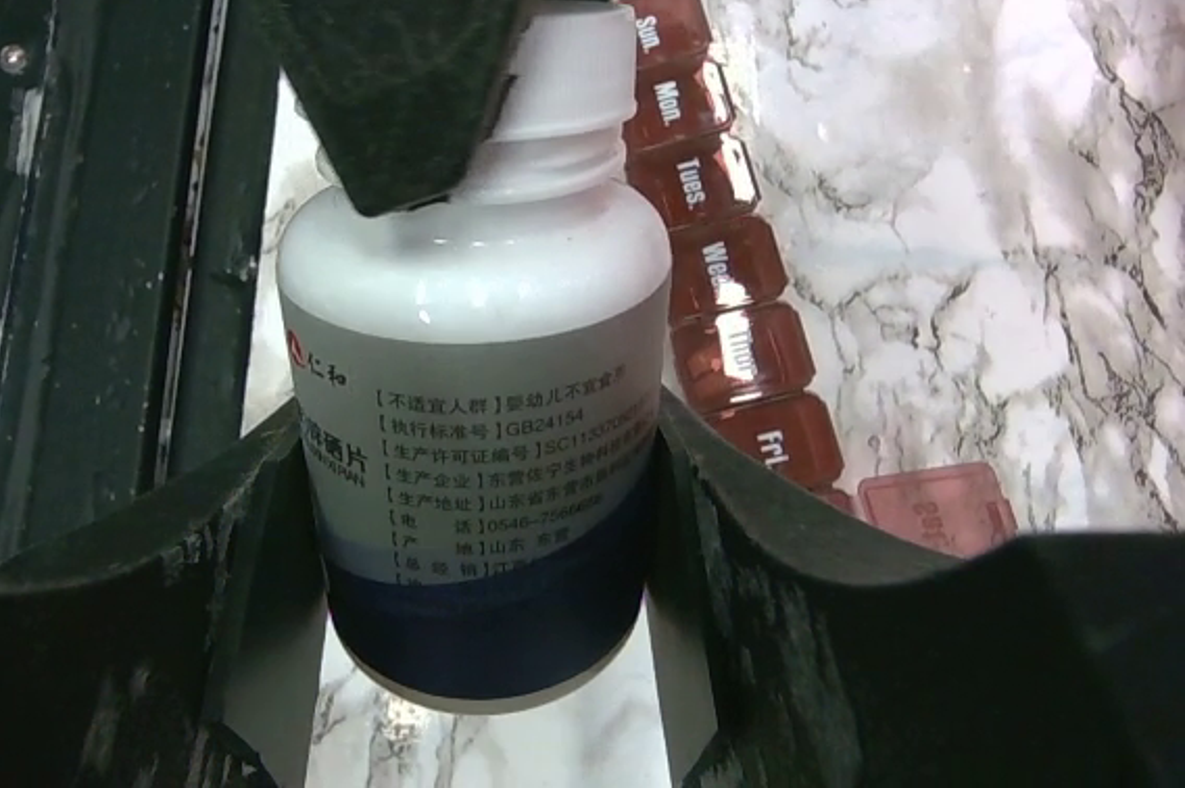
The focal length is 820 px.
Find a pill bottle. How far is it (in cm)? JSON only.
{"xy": [478, 334], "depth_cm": 8.7}
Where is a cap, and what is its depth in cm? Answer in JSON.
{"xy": [574, 63], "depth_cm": 8.5}
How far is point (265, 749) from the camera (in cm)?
9.8
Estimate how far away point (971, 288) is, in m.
0.267
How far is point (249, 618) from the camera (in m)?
0.092
